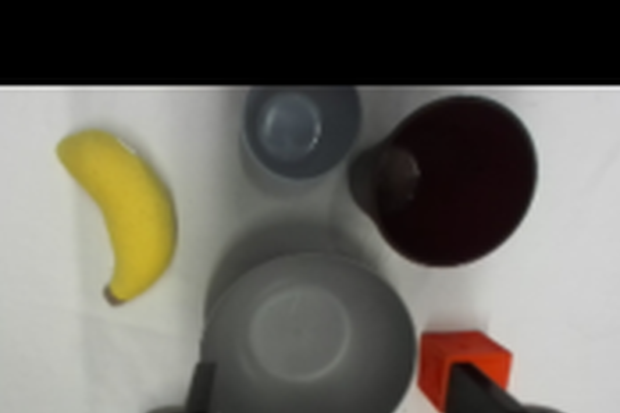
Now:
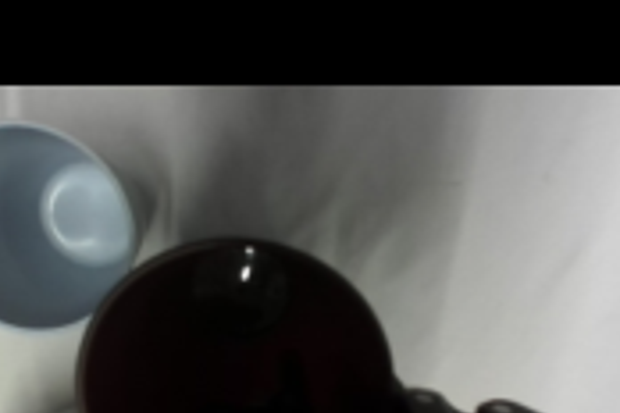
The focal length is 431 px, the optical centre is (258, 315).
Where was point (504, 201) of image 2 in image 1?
[566, 116]
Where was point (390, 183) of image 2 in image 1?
hidden
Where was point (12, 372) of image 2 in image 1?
[221, 243]
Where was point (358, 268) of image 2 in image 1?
hidden
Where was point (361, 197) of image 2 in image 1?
hidden
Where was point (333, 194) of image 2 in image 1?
hidden
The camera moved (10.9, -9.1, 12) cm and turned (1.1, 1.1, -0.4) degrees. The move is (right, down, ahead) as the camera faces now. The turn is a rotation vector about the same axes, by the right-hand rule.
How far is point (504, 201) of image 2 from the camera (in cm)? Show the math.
Same point in image 1: (566, 116)
Lens distortion: small
With the camera's turn undone = (566, 116) rotated by (-1.1, -1.1, 0.4) degrees = (552, 131)
Parallax in y = 131 - 201 = -70 px
Pixels from centre = 131 - 315 = -184 px
Depth = (focal length * move down - pixels from centre * move ahead) / parallax = (431 * (-9.1) - (-184) * 12) / (-70) = (-3922.1 - (-2208)) / (-70) = -1714.1 / (-70) = 24.5 cm
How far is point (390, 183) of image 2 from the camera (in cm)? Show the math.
Same point in image 1: hidden, so can't triangulate
Depth by eye: about 23.5 cm
